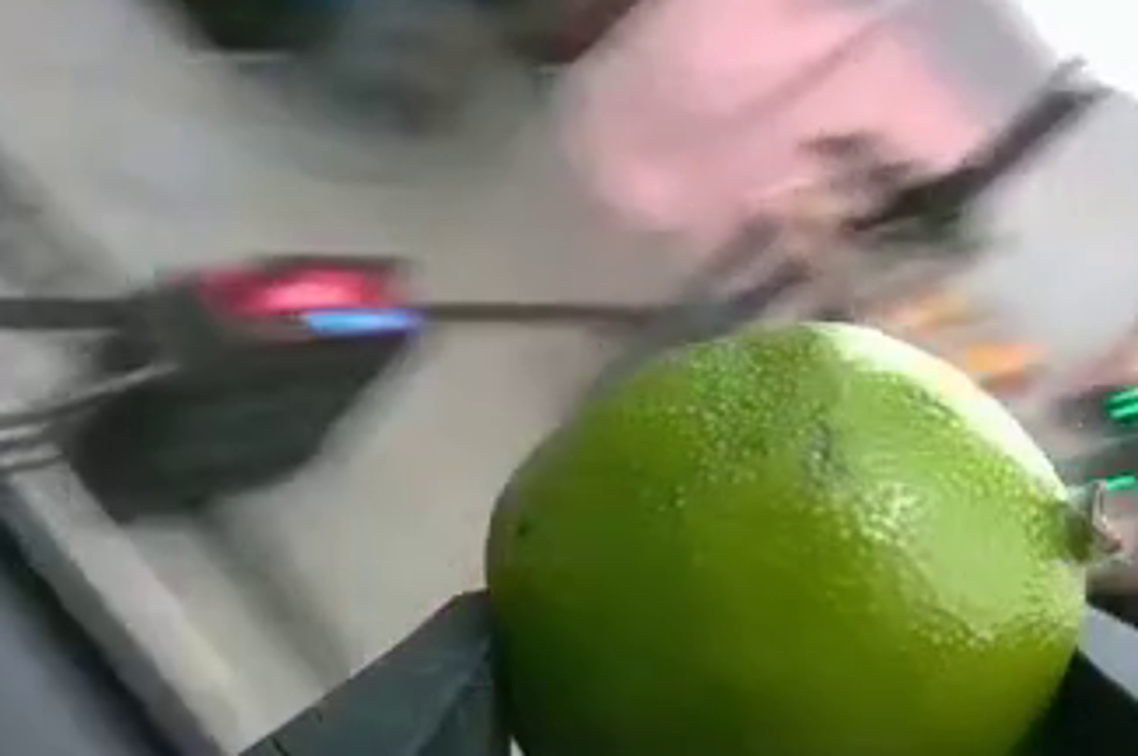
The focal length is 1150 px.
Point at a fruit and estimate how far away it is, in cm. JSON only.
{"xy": [793, 540], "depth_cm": 8.4}
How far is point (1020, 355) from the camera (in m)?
3.071
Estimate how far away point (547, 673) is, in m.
0.091
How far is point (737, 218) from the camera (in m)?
3.374
